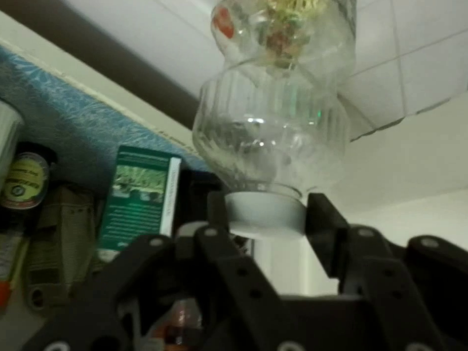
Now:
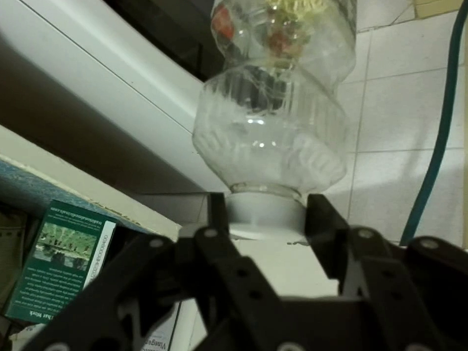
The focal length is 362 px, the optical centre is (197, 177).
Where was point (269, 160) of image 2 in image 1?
moved
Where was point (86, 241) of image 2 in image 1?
[157, 176]
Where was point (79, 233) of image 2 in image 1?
[150, 170]
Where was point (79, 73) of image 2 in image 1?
[127, 16]
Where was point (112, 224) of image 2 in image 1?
[177, 160]
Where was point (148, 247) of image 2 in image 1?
on the gripper
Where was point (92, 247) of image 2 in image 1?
[164, 181]
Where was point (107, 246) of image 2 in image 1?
[176, 179]
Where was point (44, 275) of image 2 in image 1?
[125, 210]
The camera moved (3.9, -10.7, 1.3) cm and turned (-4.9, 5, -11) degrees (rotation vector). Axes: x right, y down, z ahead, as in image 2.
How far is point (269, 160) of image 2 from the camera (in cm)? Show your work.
Same point in image 1: it moved, so can't triangulate
Depth by eye ≈ 15.4 cm
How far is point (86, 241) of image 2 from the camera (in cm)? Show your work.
Same point in image 1: (157, 176)
Lens distortion: small
Without the rotation = (157, 176) rotated by (4.9, -5, 11) degrees = (128, 134)
Parallax in y = 134 − 241 = -107 px
Pixels from centre = 134 − 177 = -43 px
Depth = (focal length × move down − pixels from centre × move ahead) / parallax = (362 × (-10.7) − (-43) × 1.3) / (-107) = (-3873.4 − (-55.9)) / (-107) = -3817.5 / (-107) = 35.7 cm
